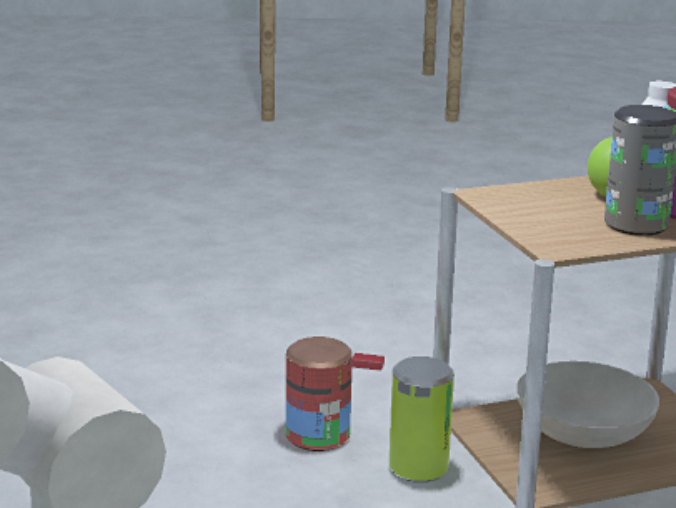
Which has the larger depth value, the spot at <62, 154> or the can at <420, 418>?
1) the can at <420, 418>
2) the spot at <62, 154>
2
What's the distance to the spot at <64, 323> from the camera position?
1) 1.78 m
2) 1.13 m
3) 0.72 m
4) 2.80 m
1
Order the spot at <656, 488> and the spot at <367, 335> by distance to the camera: which is closest?
1) the spot at <656, 488>
2) the spot at <367, 335>
1
